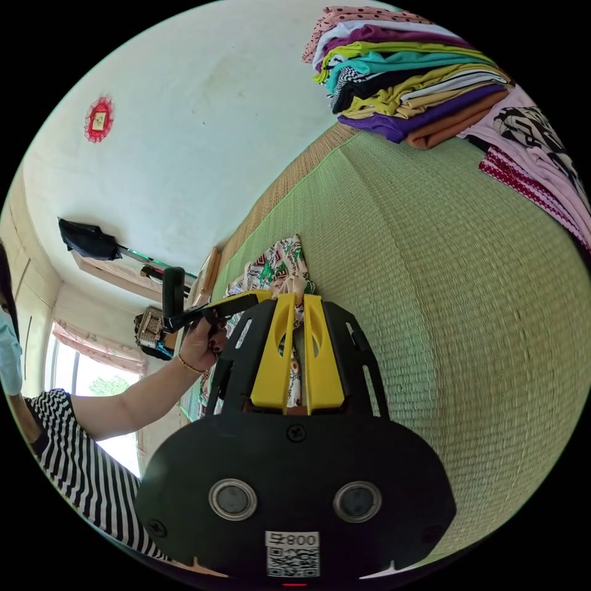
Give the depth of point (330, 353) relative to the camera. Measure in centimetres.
7.7

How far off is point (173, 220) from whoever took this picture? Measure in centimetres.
75.3

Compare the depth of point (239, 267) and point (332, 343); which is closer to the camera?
point (332, 343)

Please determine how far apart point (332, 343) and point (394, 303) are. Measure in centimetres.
9.2

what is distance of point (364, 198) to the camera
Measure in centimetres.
20.7

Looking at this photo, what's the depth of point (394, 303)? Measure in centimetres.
14.0

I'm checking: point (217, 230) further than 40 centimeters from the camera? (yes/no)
Yes.

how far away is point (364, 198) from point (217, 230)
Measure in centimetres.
88.5

